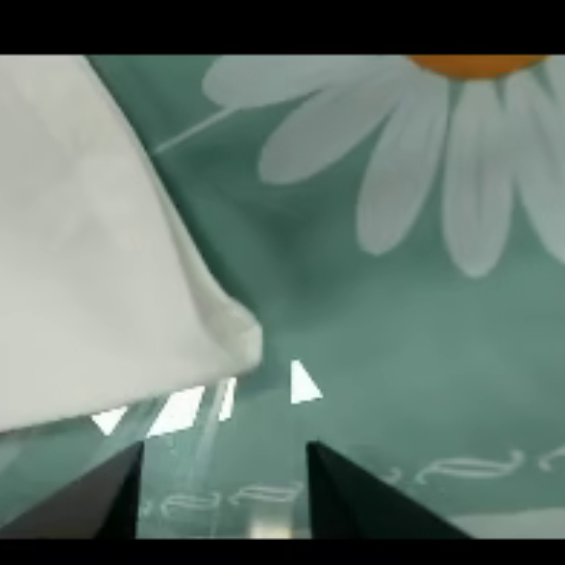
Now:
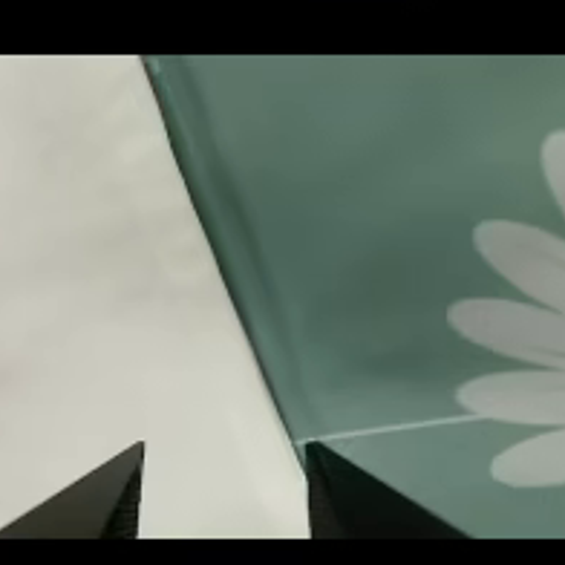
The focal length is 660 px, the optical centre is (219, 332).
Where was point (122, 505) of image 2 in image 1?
on the gripper
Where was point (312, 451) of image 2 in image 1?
on the gripper
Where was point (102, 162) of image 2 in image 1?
out of view
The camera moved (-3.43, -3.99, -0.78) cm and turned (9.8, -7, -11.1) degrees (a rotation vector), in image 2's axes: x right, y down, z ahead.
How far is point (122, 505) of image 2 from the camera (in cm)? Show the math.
Match in image 1: it moves with the camera, so can't triangulate
Depth ≈ 16.3 cm
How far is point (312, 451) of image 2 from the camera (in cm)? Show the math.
Match in image 1: it moves with the camera, so can't triangulate
Depth ≈ 18.9 cm
